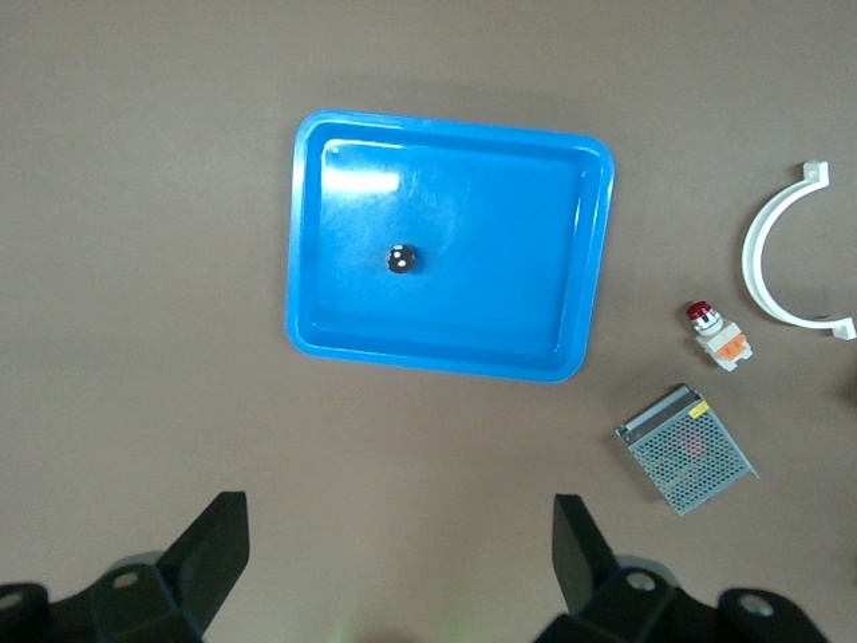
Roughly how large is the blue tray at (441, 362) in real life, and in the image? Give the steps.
True size: about 33.5 cm
Edges: (289, 230), (599, 262)
Size in the image = sqrt((599 - 289)^2 + (262 - 230)^2) = 312 px
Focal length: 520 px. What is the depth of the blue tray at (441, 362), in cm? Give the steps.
Depth = focal length * true size / size in the image = 520 * 33.5 / 312 = 55.8 cm
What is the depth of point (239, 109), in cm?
56.0
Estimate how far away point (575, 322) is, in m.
0.570
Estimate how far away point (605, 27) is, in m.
0.533
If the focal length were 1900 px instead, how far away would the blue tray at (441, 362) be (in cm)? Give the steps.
Depth = focal length * true size / size in the image = 1900 * 33.5 / 312 = 204.0 cm
